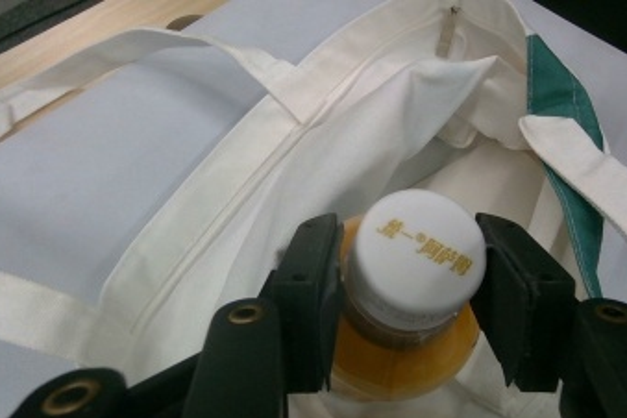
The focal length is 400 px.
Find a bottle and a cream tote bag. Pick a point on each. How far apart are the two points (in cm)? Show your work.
Bottle: at (404, 343), depth ≈ 9.0 cm
Cream tote bag: at (435, 102), depth ≈ 22.2 cm
Difference across the image ≈ 9.8 cm
Depth difference = 22.2 - 9.0 = 13.2 cm
Straight-line distance = √(difference across the image² + depth difference²) = √(9.8² + 13.2²) = 16.4 cm
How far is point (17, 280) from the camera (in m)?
0.161
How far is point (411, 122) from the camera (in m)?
0.215
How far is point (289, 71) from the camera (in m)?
0.252
